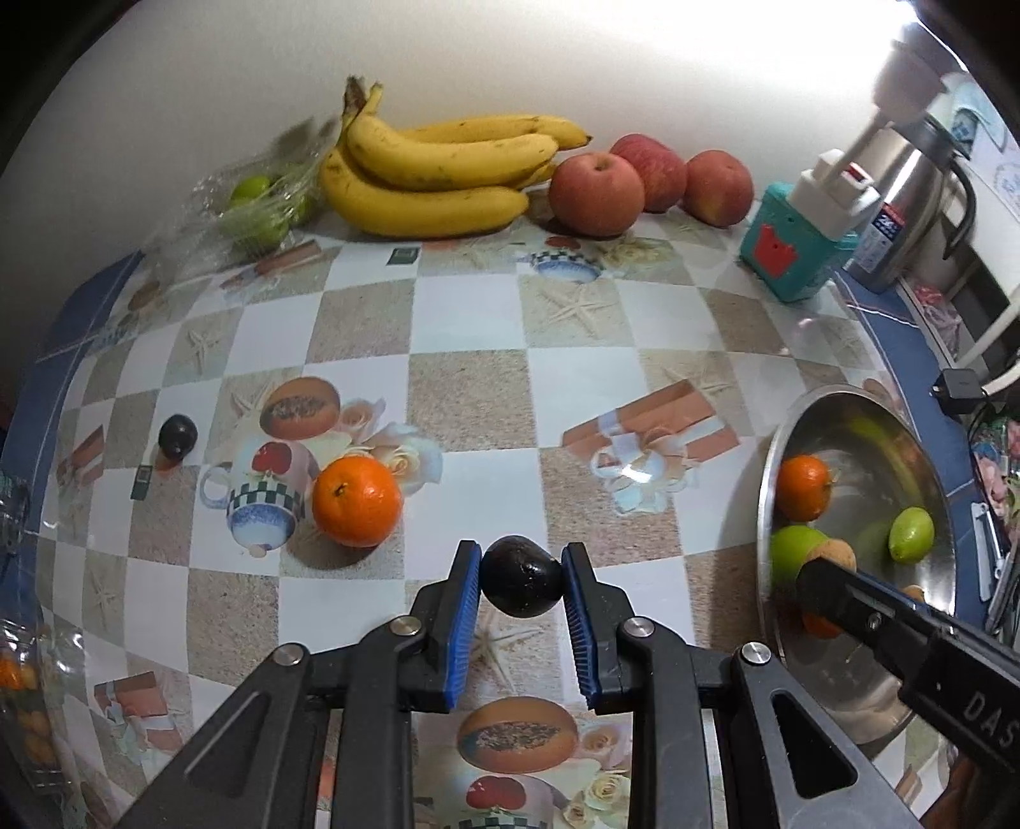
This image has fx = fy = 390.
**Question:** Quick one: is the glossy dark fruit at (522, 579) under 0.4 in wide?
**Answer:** no

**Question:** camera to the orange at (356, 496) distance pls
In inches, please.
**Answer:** 5.7 in

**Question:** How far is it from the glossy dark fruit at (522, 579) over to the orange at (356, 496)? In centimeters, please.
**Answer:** 7.9 cm

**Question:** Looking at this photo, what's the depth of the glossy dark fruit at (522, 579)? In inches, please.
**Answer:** 4.2 in

